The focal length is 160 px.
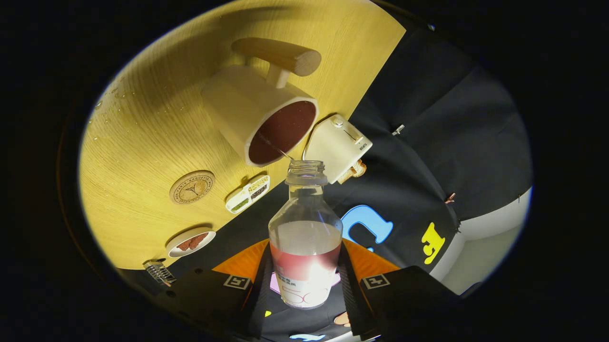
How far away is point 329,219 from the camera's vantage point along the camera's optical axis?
10.9 cm

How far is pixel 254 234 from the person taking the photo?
63.3 cm

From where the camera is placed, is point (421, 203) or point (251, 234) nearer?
point (251, 234)

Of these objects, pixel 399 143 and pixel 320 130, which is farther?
pixel 399 143

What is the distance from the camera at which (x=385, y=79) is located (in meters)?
0.698

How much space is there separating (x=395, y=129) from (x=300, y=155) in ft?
2.616

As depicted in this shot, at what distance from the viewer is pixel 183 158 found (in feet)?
0.536

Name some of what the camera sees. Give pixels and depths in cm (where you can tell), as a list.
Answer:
- thick wooden handle (279, 54)
- round wooden coaster (191, 187): 20.7 cm
- light wooden table (142, 128)
- cream cup (259, 116): 7.8 cm
- white toaster (338, 146): 42.5 cm
- clear glass bottle (305, 238)

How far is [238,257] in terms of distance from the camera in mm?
97

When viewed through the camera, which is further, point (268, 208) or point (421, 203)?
point (421, 203)

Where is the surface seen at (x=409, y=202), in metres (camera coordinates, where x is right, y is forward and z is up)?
(0.690, 0.893, -0.195)

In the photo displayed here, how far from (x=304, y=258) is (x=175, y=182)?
0.714 ft

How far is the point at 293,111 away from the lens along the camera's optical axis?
0.441 ft

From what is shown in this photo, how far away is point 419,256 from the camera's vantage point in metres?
0.752

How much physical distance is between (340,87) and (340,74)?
0.196 ft

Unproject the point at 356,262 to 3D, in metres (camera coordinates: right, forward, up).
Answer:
(0.034, 0.093, -0.071)

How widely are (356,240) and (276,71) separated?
834 millimetres

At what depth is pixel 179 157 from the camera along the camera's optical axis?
0.154 m
